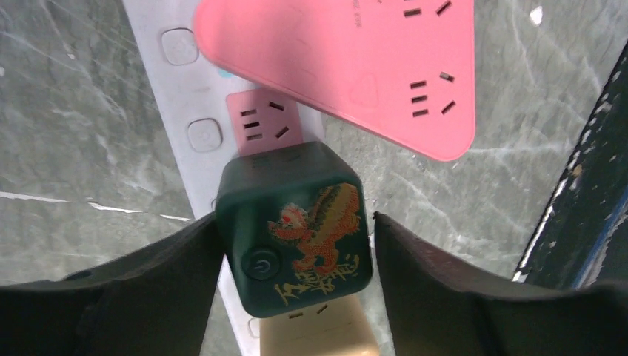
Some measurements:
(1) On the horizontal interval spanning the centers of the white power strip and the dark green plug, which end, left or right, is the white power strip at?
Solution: Left
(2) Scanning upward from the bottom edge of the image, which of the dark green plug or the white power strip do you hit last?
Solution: The white power strip
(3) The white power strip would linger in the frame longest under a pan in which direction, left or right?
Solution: Left
